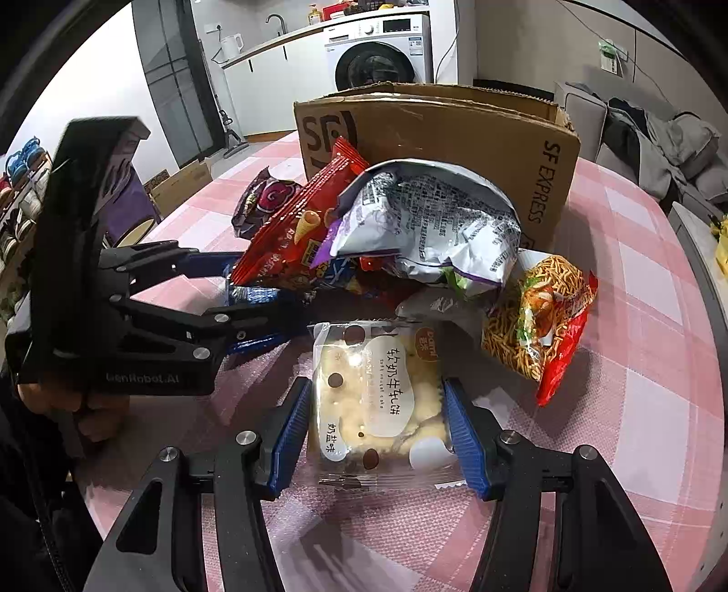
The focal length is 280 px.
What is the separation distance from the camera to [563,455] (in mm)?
66

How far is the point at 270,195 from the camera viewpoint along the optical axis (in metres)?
0.19

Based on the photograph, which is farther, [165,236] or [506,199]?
[165,236]

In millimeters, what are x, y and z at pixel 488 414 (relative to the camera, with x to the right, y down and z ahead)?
(39, 34, 88)

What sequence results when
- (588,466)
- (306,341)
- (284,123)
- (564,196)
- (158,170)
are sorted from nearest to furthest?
(588,466), (564,196), (306,341), (158,170), (284,123)

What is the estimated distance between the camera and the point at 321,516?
119 mm

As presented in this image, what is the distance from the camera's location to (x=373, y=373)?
0.11 m

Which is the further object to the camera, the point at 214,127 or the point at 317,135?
the point at 214,127

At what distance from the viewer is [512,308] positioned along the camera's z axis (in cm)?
10.9

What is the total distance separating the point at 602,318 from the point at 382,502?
205mm

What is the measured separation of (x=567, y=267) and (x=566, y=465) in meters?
0.10

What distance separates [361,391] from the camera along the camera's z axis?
109 millimetres

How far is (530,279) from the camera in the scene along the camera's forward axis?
11.4 cm

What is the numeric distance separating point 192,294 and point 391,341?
219mm

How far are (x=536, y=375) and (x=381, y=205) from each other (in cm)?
8.8

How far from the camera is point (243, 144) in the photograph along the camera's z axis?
92.68 inches

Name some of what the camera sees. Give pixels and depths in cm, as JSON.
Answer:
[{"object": "silver-and-purple bag", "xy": [432, 219], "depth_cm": 10.6}, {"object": "box", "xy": [455, 132], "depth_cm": 14.1}, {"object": "pale cake packet", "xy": [382, 387], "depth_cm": 10.9}, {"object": "noodle bag", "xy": [537, 314], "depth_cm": 10.2}]

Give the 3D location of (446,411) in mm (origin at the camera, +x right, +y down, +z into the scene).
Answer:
(28, 38, 104)
